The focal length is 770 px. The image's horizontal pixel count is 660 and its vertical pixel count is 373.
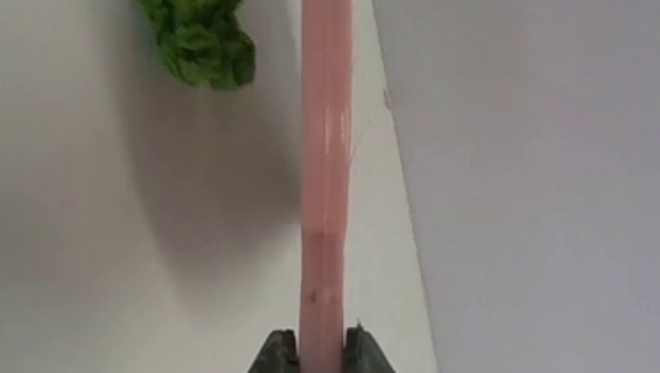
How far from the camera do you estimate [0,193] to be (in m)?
0.20

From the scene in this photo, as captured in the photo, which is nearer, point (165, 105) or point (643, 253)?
point (165, 105)

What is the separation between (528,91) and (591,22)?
0.04 meters

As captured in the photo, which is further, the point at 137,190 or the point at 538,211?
the point at 538,211

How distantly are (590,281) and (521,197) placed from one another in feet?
0.15

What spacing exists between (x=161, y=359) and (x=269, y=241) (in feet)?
0.19

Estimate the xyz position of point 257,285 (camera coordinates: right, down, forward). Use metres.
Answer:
(-0.026, 0.035, 0.269)

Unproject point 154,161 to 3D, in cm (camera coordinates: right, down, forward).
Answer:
(-5.3, -0.7, 23.2)

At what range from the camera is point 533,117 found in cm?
30.7

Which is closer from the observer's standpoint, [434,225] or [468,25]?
[468,25]

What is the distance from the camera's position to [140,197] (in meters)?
0.23

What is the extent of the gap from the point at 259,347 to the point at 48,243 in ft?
0.30

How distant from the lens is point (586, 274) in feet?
1.06

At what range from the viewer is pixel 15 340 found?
19.9 centimetres

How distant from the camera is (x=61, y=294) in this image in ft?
0.69

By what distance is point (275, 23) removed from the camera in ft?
0.88

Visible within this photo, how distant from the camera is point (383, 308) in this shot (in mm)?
334
